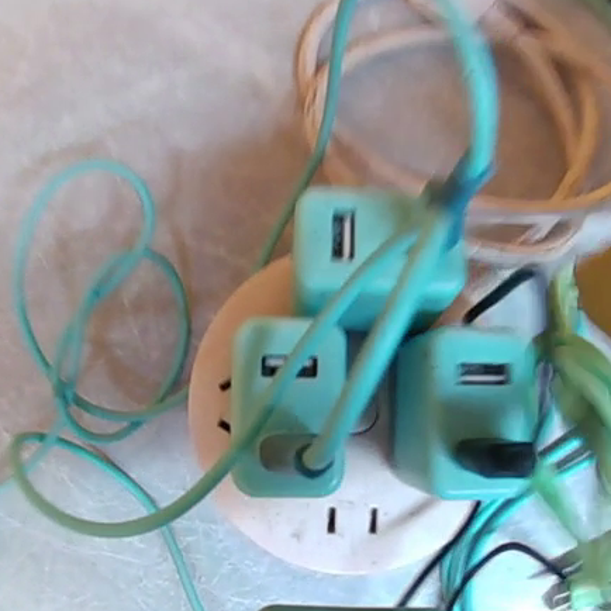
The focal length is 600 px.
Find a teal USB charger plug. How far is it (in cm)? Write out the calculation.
Location: (463, 378)
Edges: (464, 327), (464, 499)
Size in the image = 499 − 327 = 172 px
Physical size ≈ 3.9 cm
Depth = focal length × physical size ÷ size in the image = 600 × 3.9 ÷ 172 = 13.6 cm
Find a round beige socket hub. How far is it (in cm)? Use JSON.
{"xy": [382, 524], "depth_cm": 17.6}
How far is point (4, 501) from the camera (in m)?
0.199
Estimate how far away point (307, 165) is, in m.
0.207
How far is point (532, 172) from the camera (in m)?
0.213
